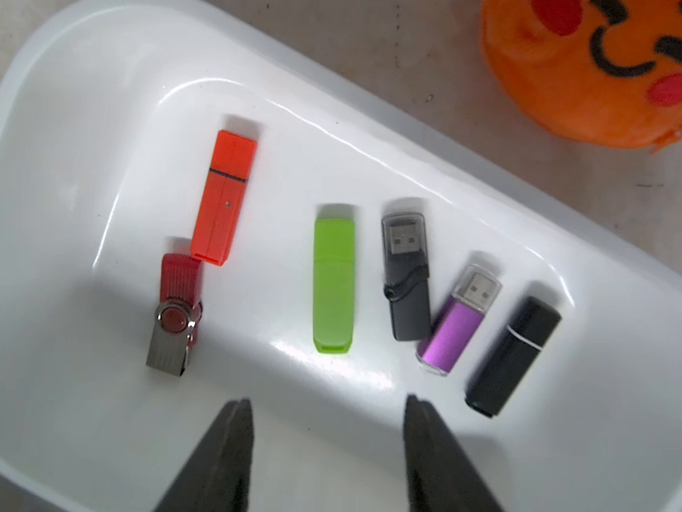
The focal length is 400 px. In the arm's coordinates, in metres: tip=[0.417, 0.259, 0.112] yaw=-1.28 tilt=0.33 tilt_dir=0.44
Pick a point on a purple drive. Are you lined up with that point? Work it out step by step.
Purple drive: pixel (463, 314)
Going straight down, the gripper lands at: (324, 287)
Offset right in the image ≈ 0.064 m
Offset up in the image ≈ -0.012 m
Image right, in the arm's axes = (cos(yaw), sin(yaw)) = (cos(-1.28), sin(-1.28)) = (0.287, -0.958)
Image up, in the arm's axes = (-sin(yaw), cos(yaw)) = (0.958, 0.287)
Move = offset right · image right + offset up · image up = 0.064 · (0.287, -0.958) + (-0.012) · (0.958, 0.287) = (0.007, -0.065) m
Goal = tip + move = (0.417, 0.259) + (0.007, -0.065) = (0.424, 0.194) m
Distance to move = √(0.007² + (-0.065)²) = 0.065 m
Lined up (within 0.02 m)? 0.065 ≥ 0.02, so no
